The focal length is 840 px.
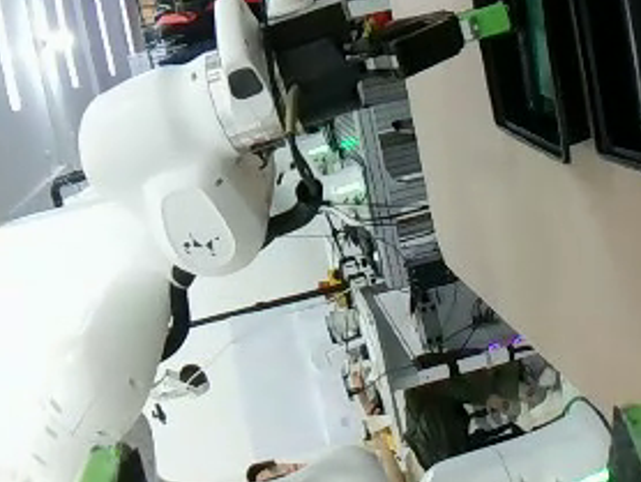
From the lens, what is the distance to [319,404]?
107.78 inches

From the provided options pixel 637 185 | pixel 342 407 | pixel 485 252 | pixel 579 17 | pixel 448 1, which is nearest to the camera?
pixel 579 17

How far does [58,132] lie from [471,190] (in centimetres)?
528.7

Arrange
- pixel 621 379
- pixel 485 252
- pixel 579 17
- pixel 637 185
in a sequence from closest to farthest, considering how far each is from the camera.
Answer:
1. pixel 579 17
2. pixel 637 185
3. pixel 621 379
4. pixel 485 252

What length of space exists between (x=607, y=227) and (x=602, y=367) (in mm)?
132

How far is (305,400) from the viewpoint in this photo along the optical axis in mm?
2744

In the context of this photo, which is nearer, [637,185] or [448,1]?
[637,185]

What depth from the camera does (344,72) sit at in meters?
0.615

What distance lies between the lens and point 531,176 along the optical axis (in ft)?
2.247

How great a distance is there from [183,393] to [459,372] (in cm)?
107.9

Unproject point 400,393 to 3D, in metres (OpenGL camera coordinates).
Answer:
(0.257, -0.503, -2.715)

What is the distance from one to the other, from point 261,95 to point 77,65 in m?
5.980

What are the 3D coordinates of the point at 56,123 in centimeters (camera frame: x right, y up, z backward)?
(-188.1, 81.6, -568.4)

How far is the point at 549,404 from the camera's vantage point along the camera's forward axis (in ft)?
9.791

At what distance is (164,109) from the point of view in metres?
0.610

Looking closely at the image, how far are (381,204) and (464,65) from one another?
178.2 cm

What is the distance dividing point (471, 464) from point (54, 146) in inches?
199.18

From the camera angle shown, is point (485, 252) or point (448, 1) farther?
point (485, 252)

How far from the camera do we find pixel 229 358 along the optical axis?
10.172 feet

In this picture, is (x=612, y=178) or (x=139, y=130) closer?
(x=612, y=178)

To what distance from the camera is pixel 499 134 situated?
742 mm

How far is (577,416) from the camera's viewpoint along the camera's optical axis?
104.8cm

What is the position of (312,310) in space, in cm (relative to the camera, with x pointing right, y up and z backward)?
(-3.2, -25.6, -309.0)
